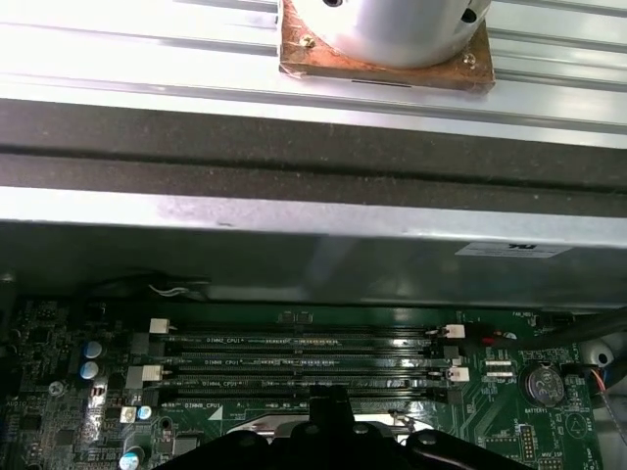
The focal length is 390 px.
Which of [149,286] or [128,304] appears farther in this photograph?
[128,304]

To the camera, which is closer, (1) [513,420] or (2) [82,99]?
(1) [513,420]

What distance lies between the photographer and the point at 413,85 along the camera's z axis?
28.0 cm

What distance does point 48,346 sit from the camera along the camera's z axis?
0.18 metres

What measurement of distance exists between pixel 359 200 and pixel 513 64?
311 millimetres

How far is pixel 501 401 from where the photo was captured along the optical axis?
202mm

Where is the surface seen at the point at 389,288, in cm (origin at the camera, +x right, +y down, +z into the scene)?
(3.3, 2.1, 16.8)

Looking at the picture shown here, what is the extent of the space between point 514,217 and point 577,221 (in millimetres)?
12

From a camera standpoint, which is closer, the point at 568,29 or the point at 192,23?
the point at 192,23

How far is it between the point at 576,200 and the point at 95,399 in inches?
7.90

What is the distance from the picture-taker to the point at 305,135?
2.38 inches

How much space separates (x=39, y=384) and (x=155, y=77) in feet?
0.63

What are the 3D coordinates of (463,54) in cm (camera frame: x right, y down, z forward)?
(11.0, -13.6, 28.2)

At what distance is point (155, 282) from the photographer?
16.4 cm

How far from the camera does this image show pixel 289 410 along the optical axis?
0.612ft

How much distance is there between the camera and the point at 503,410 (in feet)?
0.66

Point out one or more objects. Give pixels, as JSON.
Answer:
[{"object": "white sticker", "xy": [514, 250]}]

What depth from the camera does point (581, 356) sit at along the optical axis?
0.22 m
